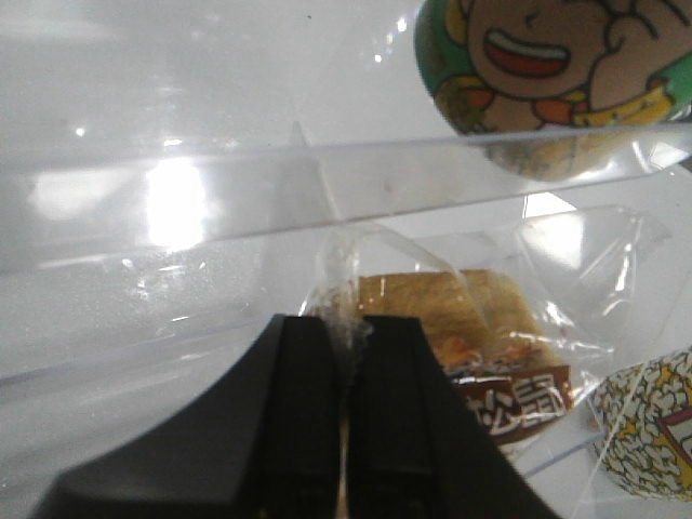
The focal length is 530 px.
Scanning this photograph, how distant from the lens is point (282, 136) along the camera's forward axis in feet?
1.183

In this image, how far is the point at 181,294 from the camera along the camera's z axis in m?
0.285

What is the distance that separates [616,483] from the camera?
14.38 inches

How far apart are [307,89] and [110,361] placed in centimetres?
23.1

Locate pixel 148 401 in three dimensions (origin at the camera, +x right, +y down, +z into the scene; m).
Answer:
(-0.095, 0.080, 0.256)

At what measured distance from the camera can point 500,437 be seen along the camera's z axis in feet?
0.440

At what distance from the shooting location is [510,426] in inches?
5.33

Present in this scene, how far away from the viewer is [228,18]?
1.252 feet

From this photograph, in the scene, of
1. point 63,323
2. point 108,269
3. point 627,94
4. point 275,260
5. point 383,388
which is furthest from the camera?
point 275,260

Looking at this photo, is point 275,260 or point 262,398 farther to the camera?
point 275,260

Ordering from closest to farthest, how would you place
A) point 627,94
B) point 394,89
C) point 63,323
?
point 627,94, point 63,323, point 394,89

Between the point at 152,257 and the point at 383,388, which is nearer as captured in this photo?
the point at 383,388

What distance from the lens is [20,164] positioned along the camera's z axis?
276 millimetres

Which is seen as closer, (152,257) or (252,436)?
(252,436)

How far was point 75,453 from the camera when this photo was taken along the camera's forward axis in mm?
231

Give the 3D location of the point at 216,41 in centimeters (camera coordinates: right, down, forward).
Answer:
(-9.0, -13.4, 36.8)

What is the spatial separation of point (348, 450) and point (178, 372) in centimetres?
20.9

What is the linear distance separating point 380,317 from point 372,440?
0.130 ft

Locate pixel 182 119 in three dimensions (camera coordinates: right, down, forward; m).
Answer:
(-0.102, -0.072, 0.331)

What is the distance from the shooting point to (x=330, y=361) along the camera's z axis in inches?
3.90

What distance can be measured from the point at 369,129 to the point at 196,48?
0.133 metres

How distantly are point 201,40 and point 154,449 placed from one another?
1.120ft

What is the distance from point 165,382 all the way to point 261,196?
105mm
